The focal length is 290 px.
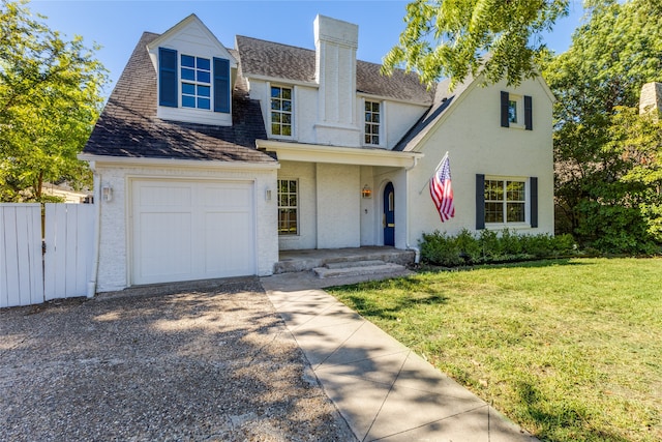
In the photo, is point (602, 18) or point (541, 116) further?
point (602, 18)

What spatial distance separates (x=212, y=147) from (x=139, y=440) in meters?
6.23

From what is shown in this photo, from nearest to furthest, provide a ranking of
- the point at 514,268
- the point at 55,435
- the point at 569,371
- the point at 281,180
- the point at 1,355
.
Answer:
the point at 55,435
the point at 569,371
the point at 1,355
the point at 514,268
the point at 281,180

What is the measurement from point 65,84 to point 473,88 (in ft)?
41.1

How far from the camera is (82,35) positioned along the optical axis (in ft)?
31.3

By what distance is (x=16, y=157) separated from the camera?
964 centimetres

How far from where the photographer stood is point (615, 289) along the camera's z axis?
603cm

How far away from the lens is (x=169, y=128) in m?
7.36

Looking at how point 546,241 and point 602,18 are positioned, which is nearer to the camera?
point 546,241

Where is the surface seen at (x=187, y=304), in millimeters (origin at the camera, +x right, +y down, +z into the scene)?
(-2653, 1552, 5445)

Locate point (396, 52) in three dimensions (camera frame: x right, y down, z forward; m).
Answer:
(1.46, -3.75, 6.54)

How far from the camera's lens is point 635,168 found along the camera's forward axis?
1037 centimetres

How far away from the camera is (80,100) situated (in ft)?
34.6

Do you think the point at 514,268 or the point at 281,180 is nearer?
the point at 514,268

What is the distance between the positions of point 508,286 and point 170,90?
929cm

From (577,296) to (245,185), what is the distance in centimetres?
746

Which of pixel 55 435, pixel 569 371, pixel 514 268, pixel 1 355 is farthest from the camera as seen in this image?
pixel 514 268

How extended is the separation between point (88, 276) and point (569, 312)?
899 centimetres

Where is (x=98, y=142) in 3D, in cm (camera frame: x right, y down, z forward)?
(-498, -168, 630)

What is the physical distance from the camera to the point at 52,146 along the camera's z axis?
11.4 m

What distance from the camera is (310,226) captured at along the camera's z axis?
33.0ft

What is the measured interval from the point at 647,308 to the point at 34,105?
48.5ft

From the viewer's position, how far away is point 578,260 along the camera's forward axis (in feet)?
30.9
